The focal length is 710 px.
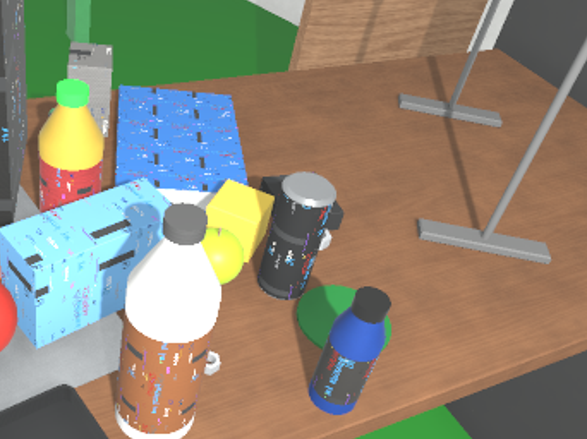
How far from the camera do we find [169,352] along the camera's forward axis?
503 millimetres

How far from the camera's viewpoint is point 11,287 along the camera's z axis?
2.019ft

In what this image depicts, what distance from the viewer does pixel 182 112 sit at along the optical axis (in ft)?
3.08

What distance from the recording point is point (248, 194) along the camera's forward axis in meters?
0.78

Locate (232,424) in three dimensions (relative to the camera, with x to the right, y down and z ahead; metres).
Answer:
(-0.053, 0.180, 0.611)

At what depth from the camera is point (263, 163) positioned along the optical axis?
0.94 meters

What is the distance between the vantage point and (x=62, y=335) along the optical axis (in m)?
0.64

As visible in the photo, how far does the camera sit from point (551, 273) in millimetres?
889

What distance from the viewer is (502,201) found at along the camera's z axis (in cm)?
85.9

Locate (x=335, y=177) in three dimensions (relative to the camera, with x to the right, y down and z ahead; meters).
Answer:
(0.054, -0.055, 0.951)

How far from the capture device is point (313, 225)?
0.68 meters

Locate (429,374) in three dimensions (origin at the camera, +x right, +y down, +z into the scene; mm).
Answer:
(134, 154, 714)
